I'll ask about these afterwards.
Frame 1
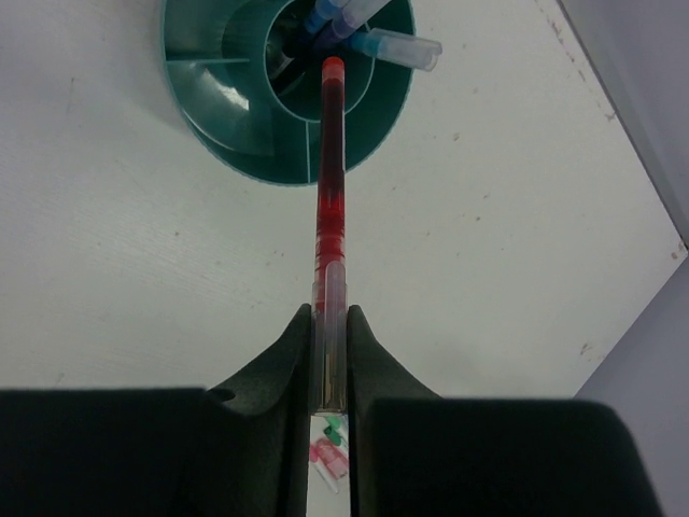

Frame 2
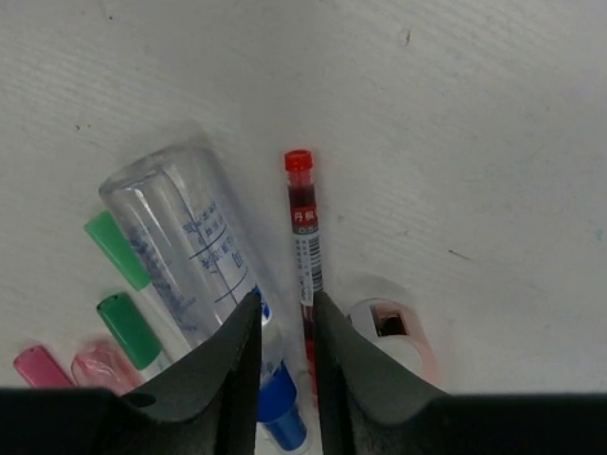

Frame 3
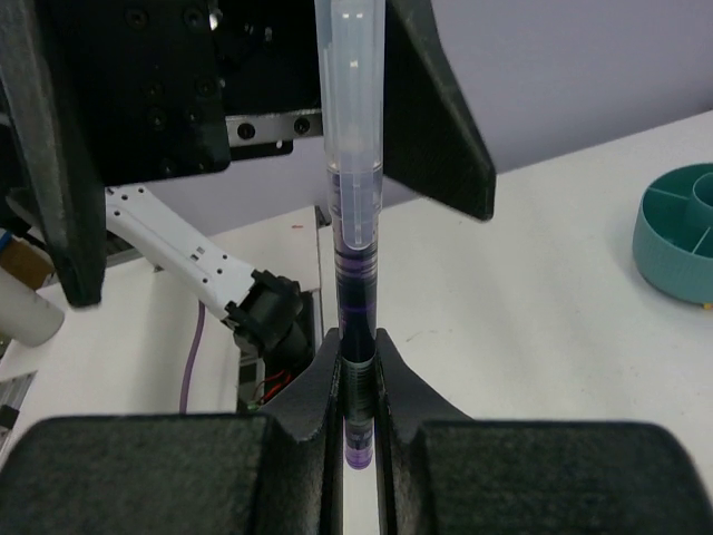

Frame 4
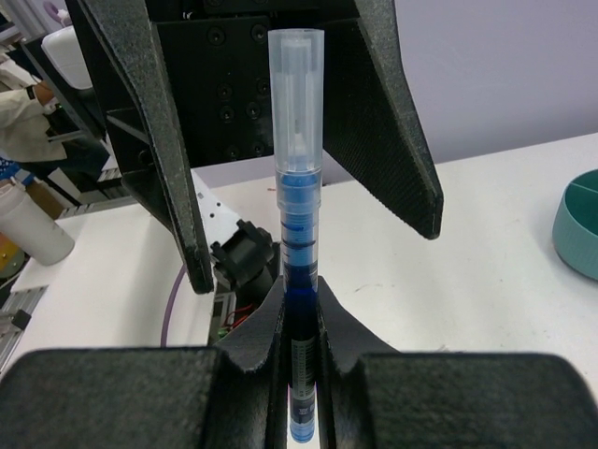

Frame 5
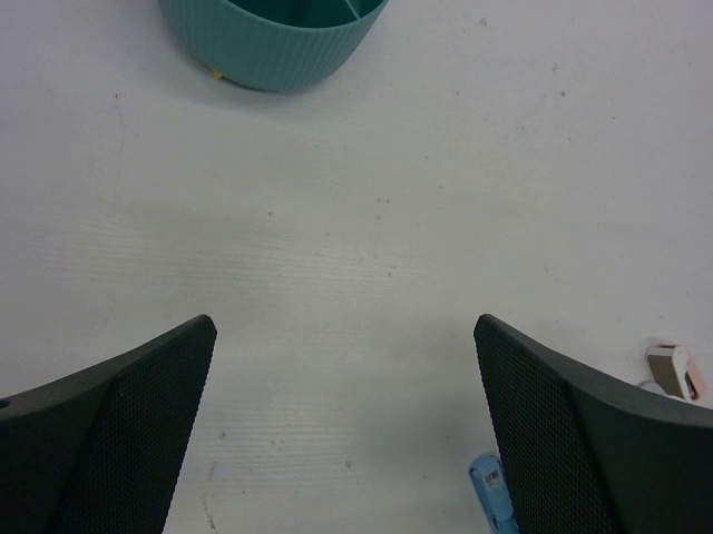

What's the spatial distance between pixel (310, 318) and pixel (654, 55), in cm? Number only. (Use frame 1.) 52.8
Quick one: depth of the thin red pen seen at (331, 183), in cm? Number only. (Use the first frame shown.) 14.8
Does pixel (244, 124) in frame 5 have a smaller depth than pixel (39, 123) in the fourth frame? Yes.
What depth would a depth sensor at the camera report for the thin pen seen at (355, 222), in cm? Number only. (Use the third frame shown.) 8.2
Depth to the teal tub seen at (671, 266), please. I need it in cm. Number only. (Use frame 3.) 45.8
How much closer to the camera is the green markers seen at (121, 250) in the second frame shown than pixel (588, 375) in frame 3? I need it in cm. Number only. 29.4
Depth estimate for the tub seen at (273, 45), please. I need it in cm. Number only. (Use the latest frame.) 24.7
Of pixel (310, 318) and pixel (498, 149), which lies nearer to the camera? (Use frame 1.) pixel (310, 318)
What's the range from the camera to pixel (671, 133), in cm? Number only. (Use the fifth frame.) 49.4
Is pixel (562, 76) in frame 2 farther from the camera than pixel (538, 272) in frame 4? No.
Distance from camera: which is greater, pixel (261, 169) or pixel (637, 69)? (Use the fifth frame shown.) pixel (637, 69)
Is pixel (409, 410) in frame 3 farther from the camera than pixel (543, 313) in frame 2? No.
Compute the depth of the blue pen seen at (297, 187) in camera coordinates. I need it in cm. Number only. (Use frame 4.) 9.0
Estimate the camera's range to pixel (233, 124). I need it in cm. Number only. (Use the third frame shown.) 14.3
